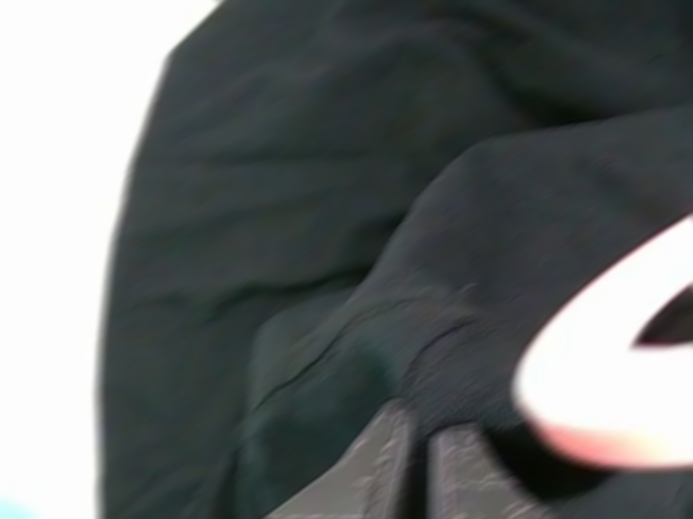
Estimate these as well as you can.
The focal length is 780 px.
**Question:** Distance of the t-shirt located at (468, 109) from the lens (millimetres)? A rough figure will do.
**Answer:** 255 mm

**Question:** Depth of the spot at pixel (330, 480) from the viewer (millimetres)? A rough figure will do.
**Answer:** 101 mm

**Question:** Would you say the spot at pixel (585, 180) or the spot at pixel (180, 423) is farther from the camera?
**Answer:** the spot at pixel (180, 423)

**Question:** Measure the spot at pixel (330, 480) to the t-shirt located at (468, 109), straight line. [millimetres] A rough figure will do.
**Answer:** 178 mm

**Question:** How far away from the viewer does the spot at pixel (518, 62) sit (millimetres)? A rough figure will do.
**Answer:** 249 mm

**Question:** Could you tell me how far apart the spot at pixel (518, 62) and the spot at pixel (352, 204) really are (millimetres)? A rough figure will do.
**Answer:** 72 mm

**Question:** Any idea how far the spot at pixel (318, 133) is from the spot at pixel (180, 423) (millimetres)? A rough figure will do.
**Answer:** 121 mm

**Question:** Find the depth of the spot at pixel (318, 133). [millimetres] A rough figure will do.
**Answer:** 276 mm

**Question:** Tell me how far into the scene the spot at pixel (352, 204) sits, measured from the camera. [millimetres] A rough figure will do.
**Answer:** 268 mm

